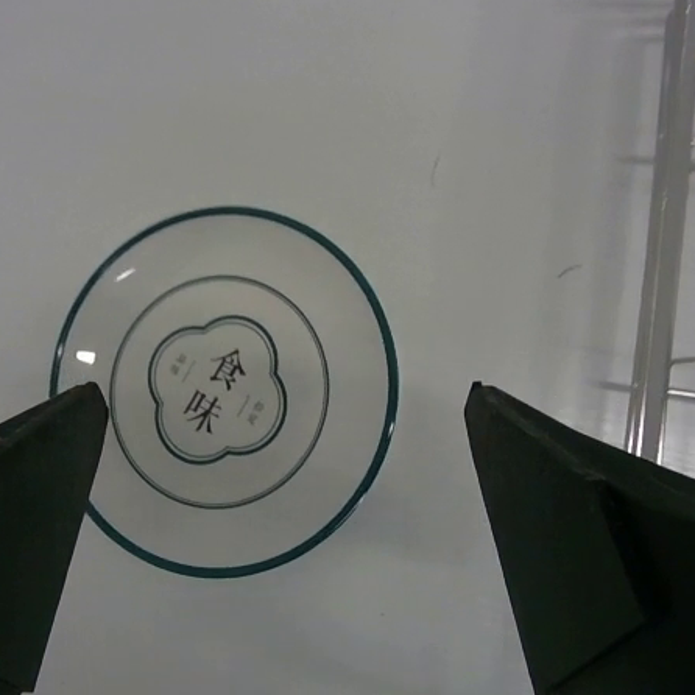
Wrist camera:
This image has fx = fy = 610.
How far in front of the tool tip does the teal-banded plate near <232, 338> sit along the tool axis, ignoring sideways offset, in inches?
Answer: Approximately 4.6 inches.
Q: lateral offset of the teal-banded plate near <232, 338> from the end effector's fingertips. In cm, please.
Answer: Left by 3.2 centimeters.
